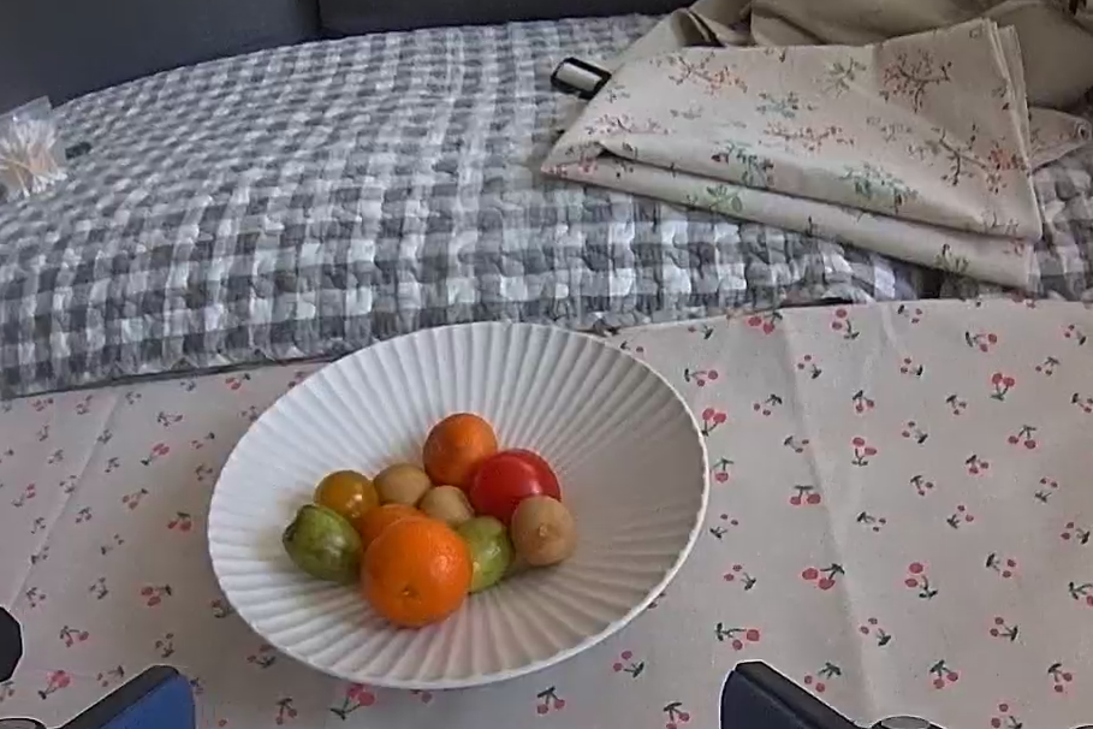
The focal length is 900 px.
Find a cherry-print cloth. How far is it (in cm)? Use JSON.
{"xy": [975, 521], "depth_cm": 35.3}
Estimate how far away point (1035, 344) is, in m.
0.403
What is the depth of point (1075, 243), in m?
0.430
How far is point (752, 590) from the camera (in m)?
0.356
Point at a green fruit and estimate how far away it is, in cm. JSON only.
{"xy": [321, 538], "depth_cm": 36.1}
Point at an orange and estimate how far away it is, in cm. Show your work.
Location: (414, 581)
Edges: (378, 611), (456, 533)
Size in pixels = sqrt((456 - 378)**2 + (611 - 533)**2) = 110 px
Physical size ~ 4.2 cm
Depth = focal length * physical size / size in pixels = 900 * 4.2 / 110 = 34.4 cm
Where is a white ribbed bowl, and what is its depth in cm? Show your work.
Location: (609, 424)
Edges: (208, 537), (707, 474)
Size in pixels = sqrt((707 - 208)**2 + (537 - 474)**2) = 503 px
Physical size ~ 21.1 cm
Depth = focal length * physical size / size in pixels = 900 * 21.1 / 503 = 37.8 cm
